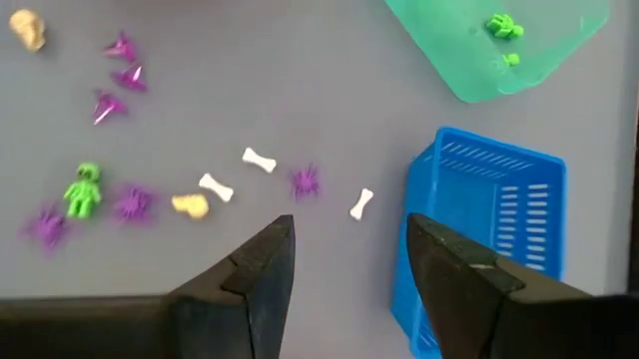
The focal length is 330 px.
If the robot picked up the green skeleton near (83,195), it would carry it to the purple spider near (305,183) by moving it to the right in the frame.
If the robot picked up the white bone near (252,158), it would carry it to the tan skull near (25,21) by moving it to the left in the frame.
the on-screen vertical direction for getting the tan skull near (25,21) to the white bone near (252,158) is down
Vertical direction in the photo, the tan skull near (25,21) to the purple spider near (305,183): down.
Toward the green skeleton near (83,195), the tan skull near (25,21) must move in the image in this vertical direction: down.
